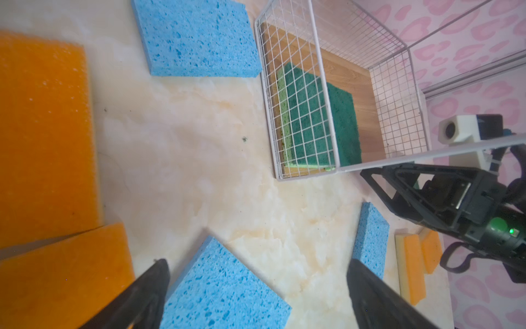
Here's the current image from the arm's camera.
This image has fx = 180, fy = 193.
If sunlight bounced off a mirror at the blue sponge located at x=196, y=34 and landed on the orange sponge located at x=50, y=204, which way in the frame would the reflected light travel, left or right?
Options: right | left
left

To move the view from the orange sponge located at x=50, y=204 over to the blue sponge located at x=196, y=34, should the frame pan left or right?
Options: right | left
right

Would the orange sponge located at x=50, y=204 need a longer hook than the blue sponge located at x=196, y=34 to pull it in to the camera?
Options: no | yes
no

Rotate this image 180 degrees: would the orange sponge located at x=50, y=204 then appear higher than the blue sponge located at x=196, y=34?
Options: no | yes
yes

